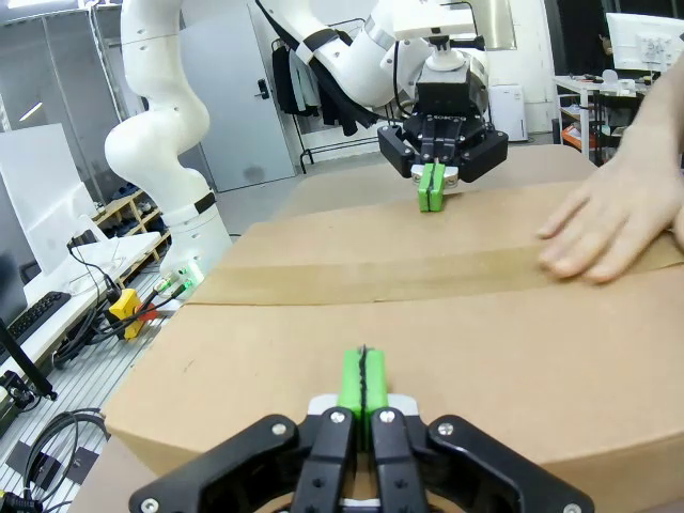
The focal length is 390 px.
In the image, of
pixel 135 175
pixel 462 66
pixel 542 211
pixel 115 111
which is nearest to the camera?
pixel 542 211

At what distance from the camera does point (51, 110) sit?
2.166m

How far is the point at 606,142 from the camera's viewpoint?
2.000 metres

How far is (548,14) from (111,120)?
422.2 centimetres

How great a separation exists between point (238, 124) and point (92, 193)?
167.1 cm

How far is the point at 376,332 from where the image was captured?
0.196 metres

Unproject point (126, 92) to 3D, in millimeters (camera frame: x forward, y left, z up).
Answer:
(2948, 2038, 1647)

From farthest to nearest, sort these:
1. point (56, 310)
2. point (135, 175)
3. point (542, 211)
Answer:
point (56, 310), point (135, 175), point (542, 211)

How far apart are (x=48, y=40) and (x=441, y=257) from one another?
343.9 cm

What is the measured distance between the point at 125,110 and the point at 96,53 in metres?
0.645

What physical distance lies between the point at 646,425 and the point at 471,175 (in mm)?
253

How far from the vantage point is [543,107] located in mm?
3237

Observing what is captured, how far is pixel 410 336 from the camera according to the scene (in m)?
0.188

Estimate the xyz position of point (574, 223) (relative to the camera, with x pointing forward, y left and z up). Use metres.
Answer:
(0.205, -0.143, 0.026)

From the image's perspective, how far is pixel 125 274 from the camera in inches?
35.54

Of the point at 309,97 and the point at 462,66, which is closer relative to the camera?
the point at 462,66

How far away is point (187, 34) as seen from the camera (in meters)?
3.177

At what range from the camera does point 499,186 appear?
567 millimetres

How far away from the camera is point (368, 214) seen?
0.330 m

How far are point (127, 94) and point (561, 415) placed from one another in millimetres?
3937

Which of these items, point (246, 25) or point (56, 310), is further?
point (246, 25)

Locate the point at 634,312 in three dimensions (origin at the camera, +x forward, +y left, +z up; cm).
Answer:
(15.5, -15.1, -2.4)

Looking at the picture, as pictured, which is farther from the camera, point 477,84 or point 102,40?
point 102,40
